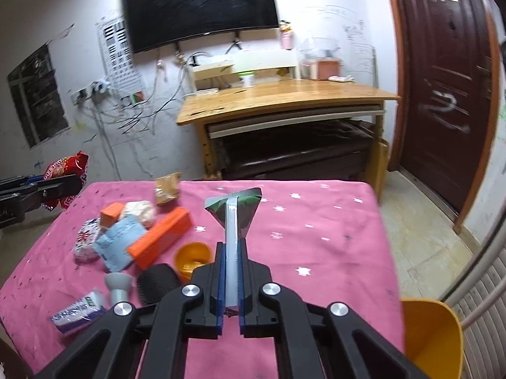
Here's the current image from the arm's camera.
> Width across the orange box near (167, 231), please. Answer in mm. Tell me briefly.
The real width of the orange box near (167, 231) is roughly 32 mm.
